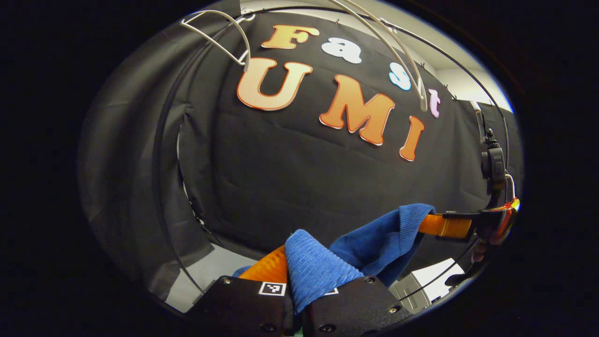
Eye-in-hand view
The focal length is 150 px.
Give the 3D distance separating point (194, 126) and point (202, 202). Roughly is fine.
0.49 meters.
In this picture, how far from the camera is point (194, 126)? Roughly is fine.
0.57 meters.
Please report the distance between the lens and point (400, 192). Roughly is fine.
0.74 meters.
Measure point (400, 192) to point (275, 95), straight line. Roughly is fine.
0.88 meters.
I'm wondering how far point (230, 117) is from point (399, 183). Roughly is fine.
0.96 meters.
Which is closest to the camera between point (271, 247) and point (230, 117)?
Point (230, 117).
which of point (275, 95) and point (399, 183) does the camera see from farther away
Point (399, 183).
